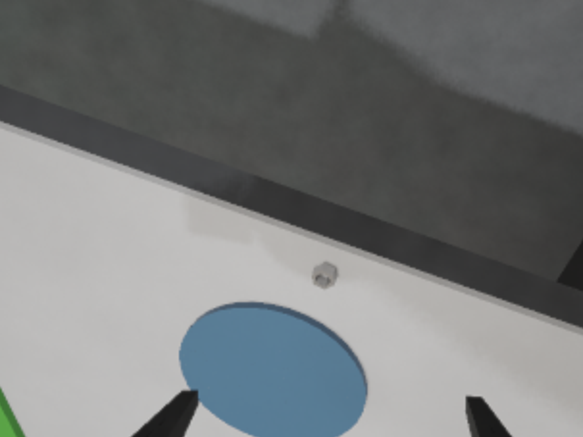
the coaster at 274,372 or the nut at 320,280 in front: the nut
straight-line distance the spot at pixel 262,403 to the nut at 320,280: 9.4 centimeters
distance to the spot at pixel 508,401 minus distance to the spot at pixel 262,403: -4.6 centimeters
